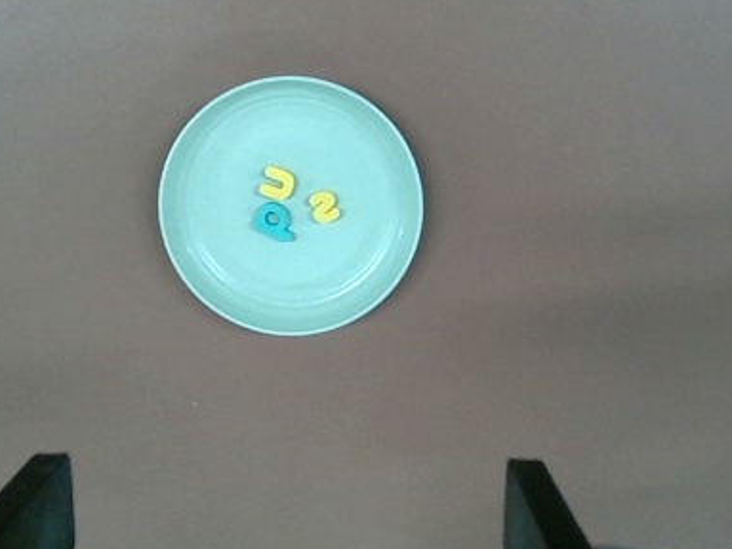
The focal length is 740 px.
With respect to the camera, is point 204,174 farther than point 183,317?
No

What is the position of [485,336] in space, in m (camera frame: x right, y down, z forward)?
(0.096, 0.049, 0.609)

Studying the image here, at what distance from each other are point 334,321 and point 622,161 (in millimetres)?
256

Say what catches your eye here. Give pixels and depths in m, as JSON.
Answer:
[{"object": "green plate", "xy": [208, 260], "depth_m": 0.574}]

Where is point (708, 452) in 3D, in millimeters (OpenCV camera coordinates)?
(288, 149, 643)

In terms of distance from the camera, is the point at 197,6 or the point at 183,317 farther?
the point at 183,317

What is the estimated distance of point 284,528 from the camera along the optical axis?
0.65 meters

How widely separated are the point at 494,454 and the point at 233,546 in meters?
0.24

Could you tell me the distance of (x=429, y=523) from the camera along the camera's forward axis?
0.66 metres

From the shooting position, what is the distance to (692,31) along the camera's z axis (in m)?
0.55

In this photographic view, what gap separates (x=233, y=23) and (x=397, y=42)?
12.4cm

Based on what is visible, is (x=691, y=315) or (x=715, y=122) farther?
(x=691, y=315)

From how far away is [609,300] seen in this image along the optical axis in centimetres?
60.4

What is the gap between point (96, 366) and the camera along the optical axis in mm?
609

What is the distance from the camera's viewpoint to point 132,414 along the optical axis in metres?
0.62

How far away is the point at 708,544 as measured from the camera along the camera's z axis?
0.67 meters

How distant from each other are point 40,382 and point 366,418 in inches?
10.70

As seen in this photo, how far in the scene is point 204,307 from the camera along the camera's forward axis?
597 millimetres
